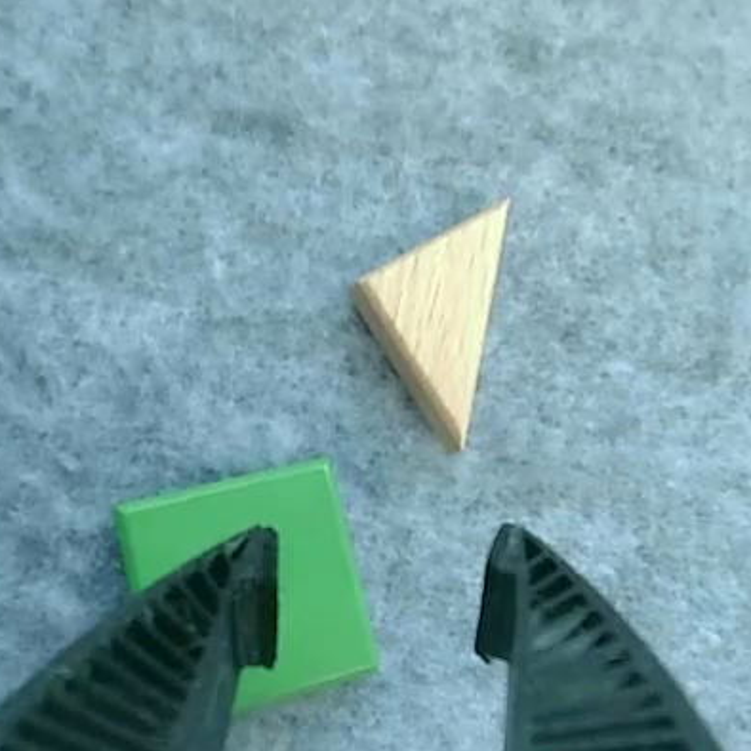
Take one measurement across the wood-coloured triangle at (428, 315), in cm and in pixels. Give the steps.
True span: about 2.3 cm
Opposite edges: (357, 303), (486, 326)
Span in pixels = sqrt((486 - 357)^2 + (326 - 303)^2) = 131 px
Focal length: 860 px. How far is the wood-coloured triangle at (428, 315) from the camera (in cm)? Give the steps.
Distance from the camera = focal length * true span / span in pixels = 860 * 2.3 / 131 = 15.1 cm
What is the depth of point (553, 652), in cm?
9.2
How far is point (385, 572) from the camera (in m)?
0.15
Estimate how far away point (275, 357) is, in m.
0.15
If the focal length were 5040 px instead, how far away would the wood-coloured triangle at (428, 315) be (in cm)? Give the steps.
Distance from the camera = focal length * true span / span in pixels = 5040 * 2.3 / 131 = 88.5 cm
